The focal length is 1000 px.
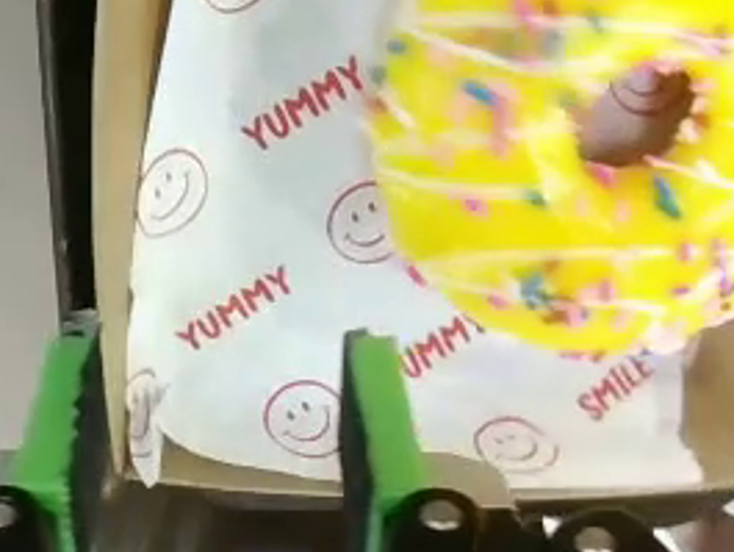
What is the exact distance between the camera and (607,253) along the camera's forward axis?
17.9 centimetres

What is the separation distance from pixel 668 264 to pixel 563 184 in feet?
0.085

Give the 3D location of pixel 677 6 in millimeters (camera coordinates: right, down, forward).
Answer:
(53, -43, 161)

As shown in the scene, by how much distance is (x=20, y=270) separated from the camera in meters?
0.435

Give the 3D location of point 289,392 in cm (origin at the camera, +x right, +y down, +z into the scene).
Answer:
(-1.6, 2.4, 21.0)

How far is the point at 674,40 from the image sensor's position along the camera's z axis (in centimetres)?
16.3

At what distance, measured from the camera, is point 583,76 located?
16.4 cm

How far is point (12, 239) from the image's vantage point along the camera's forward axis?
42.7cm

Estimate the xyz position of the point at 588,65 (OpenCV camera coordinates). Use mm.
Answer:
(37, -34, 163)

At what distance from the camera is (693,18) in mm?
162

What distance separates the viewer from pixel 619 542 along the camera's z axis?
0.349 feet

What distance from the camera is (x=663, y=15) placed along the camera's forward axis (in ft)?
0.527

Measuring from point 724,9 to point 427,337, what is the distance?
0.296 ft

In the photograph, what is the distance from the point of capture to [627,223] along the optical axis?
0.583ft
